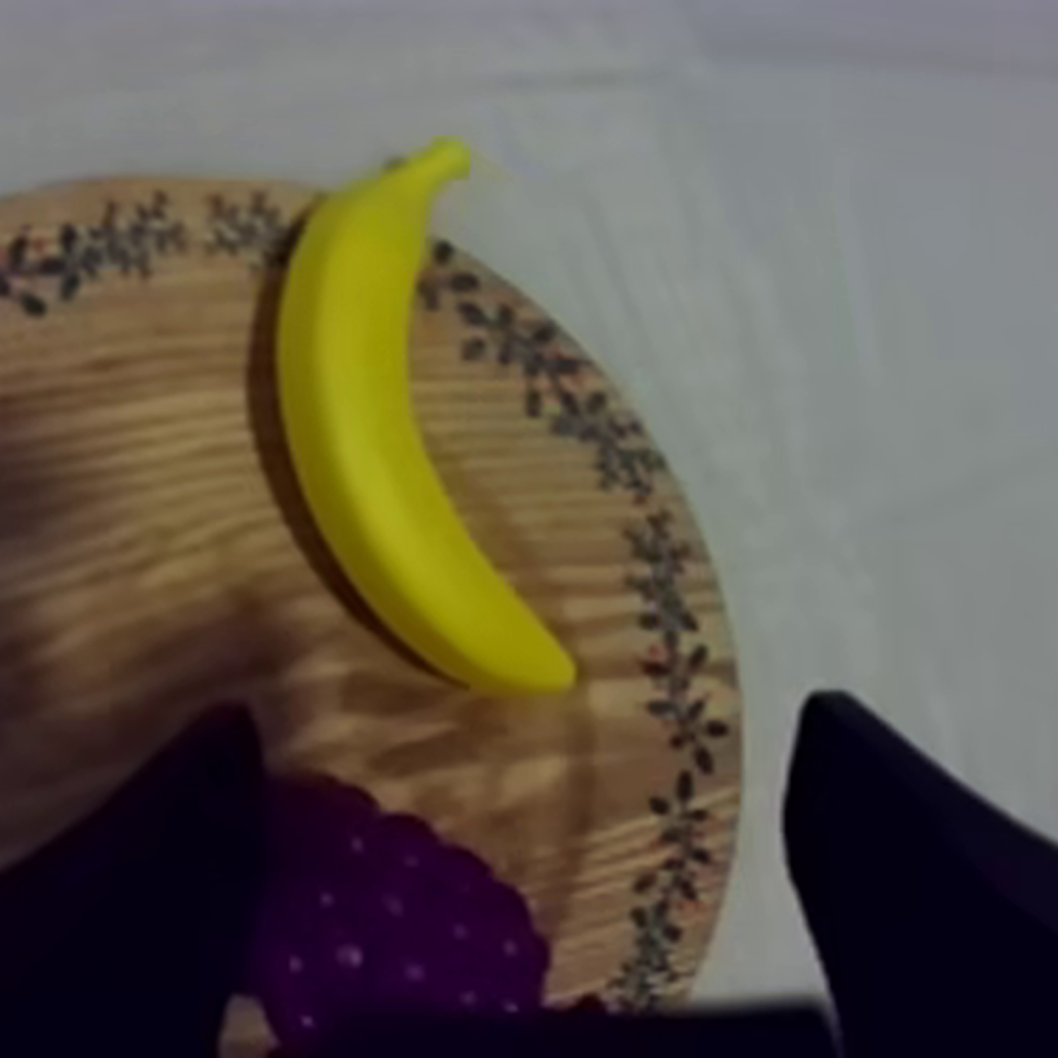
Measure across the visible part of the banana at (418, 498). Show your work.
True span ≈ 13.9 cm
Edges: (354, 185), (456, 678)
Apparent span = √((456 − 354)² + (678 − 185)²) = 503 px
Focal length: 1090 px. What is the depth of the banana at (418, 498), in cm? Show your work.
Depth = focal length × true span / apparent span = 1090 × 13.9 / 503 = 30.1 cm
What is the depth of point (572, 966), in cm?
30.5
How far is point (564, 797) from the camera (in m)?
0.31
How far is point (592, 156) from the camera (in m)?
0.36
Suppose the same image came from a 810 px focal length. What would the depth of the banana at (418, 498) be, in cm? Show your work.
Depth = focal length × true span / apparent span = 810 × 13.9 / 503 = 22.4 cm
